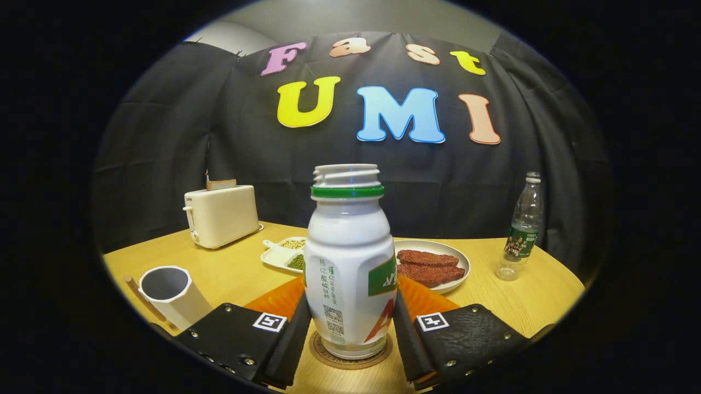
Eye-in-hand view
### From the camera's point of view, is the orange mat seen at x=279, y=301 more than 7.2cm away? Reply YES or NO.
YES

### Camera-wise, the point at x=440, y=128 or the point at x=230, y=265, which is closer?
the point at x=230, y=265

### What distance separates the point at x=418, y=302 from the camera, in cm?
9.0cm

